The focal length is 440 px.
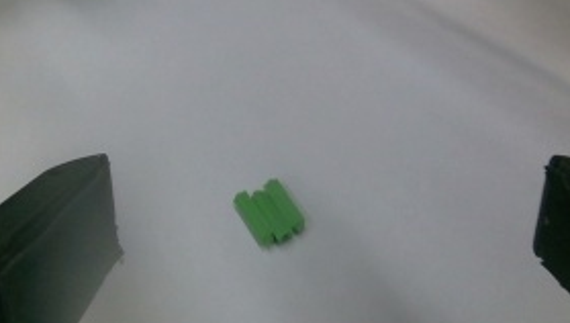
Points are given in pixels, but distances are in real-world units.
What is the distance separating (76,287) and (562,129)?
0.20 meters

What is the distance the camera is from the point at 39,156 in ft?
0.74

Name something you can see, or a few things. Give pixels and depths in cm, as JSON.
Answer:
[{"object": "small green ribbed plastic block", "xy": [270, 211], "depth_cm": 18.6}]

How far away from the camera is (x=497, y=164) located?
18.7 cm

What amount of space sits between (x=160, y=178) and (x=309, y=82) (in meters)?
0.09

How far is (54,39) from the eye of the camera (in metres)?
0.29

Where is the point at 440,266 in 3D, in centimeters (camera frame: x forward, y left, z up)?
(16.5, -5.7, -3.9)

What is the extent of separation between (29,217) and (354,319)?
12.0cm

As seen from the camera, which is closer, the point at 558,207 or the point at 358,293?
the point at 558,207

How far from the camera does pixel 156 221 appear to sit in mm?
193

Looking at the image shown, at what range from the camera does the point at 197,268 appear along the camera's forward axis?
17.8 cm

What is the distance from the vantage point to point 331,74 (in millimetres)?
233

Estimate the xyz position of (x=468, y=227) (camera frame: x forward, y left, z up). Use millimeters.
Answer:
(172, -71, -26)

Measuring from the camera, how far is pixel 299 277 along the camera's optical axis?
0.560 ft

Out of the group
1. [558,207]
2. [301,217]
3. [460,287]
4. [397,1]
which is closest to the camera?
[558,207]

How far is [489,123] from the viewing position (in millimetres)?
200

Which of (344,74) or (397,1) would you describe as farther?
(397,1)

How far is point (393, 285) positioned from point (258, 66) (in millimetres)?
138
